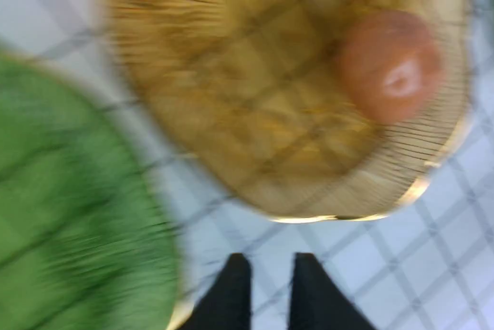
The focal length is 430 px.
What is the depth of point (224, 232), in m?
0.29
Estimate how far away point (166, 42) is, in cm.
25.8
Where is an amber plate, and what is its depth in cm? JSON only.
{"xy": [252, 119], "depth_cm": 29.3}
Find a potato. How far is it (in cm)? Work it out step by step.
Pixel: (389, 67)
Edges: (343, 87), (437, 45)
Span in pixels = √((437 - 343)² + (87 - 45)²) = 103 px
Physical span ≈ 6.9 cm
Depth = focal length × physical span / span in pixels = 430 × 6.9 / 103 = 28.8 cm
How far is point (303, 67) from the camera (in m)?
0.31
